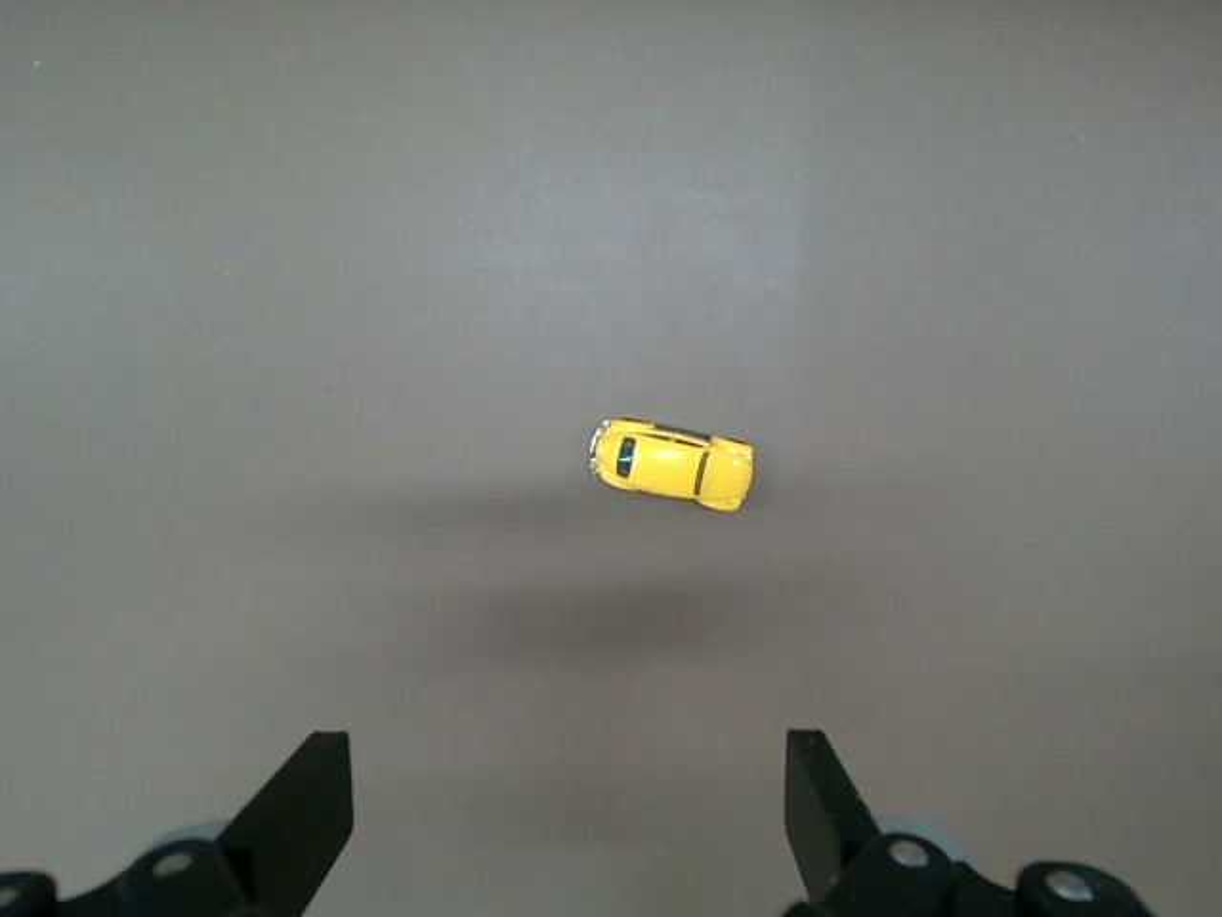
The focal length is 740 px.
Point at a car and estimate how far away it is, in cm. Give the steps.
Location: (667, 461)
Endpoints: (590, 445), (750, 481)
Size in pixels = sqrt((750 - 590)^2 + (481 - 445)^2) = 164 px
Actual size: about 10.8 cm
Depth = focal length * actual size / size in pixels = 740 * 10.8 / 164 = 48.7 cm
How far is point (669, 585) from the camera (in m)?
0.52
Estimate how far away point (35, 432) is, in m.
0.51
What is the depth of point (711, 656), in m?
0.53
